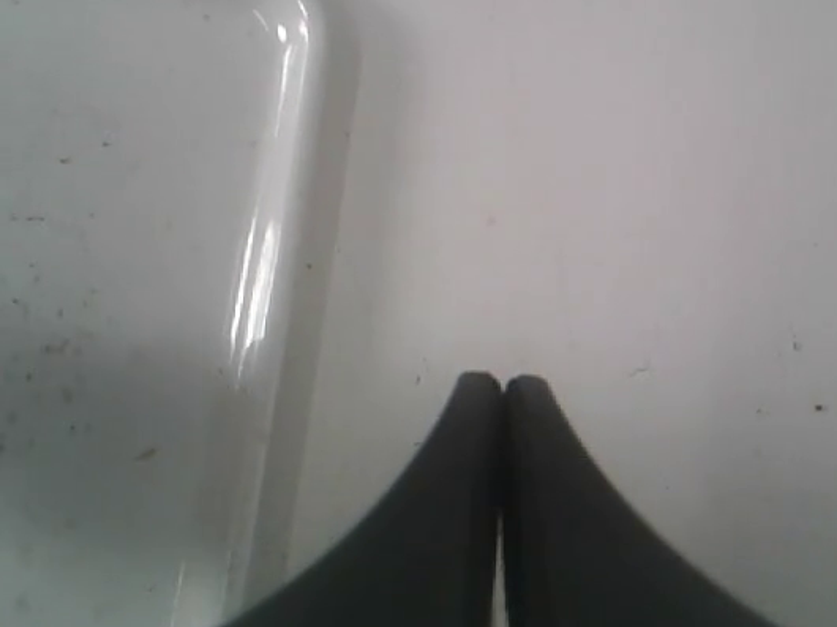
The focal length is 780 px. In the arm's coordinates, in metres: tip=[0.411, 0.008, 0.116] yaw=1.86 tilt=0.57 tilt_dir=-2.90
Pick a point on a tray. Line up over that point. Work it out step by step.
Tray: at (160, 60)
Going straight down, the gripper lands at: (480, 420)
Offset right in the image ~ -0.102 m
Offset up in the image ~ 0.107 m
Image right, in the arm's axes = (cos(yaw), sin(yaw)) = (cos(1.86), sin(1.86)) = (-0.285, 0.958)
Image up, in the arm's axes = (-sin(yaw), cos(yaw)) = (-0.958, -0.285)
Move = offset right * image right + offset up * image up = -0.102 * (-0.285, 0.958) + 0.107 * (-0.958, -0.285) = (-0.073, -0.128) m
New position = tip + move = (0.411, 0.008) + (-0.073, -0.128) = (0.338, -0.120) m
Distance to move = sqrt((-0.073)**2 + (-0.128)**2) = 0.147 m
Lined up to begin with (within 0.02 m)? 0.147 >= 0.02, so no
